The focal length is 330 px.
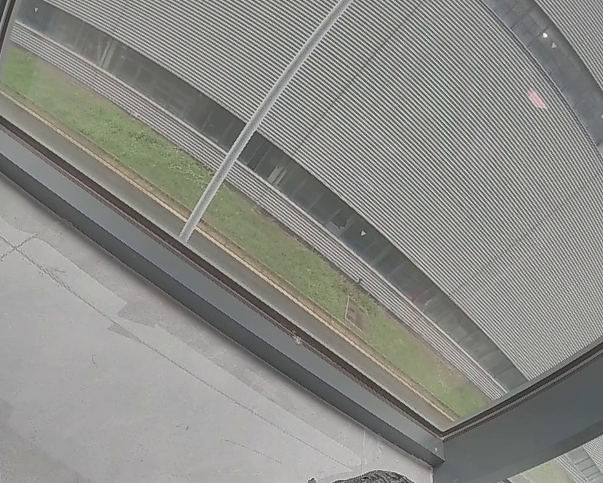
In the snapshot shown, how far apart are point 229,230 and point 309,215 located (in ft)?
0.489

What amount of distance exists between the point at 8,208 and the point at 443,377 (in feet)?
3.122

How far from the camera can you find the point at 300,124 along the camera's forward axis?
0.520 metres

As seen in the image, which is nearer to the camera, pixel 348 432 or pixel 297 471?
pixel 297 471

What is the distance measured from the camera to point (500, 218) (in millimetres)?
524

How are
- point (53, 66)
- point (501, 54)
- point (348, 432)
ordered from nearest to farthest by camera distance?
point (501, 54)
point (53, 66)
point (348, 432)

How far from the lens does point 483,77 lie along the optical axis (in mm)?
444

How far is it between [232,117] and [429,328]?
1.722 ft

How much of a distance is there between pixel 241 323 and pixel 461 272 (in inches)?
16.43

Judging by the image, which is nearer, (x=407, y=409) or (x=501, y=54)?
(x=501, y=54)

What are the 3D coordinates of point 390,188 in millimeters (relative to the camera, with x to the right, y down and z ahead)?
(141, -87, 538)

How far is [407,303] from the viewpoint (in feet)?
2.028

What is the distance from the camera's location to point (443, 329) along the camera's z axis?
2.063 feet

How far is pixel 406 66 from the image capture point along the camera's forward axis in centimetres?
46.0

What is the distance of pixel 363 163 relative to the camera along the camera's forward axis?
0.529m

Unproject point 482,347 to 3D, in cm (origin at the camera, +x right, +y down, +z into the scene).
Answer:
(38.3, 20.6, 63.1)

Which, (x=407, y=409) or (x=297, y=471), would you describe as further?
(x=407, y=409)

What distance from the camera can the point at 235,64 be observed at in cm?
49.4

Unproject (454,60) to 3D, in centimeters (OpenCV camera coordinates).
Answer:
(21.2, -26.4, 44.4)

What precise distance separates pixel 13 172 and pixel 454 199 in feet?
2.614

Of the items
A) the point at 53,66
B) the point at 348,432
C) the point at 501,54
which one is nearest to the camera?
the point at 501,54

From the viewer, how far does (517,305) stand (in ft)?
1.907

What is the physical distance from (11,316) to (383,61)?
0.645 m
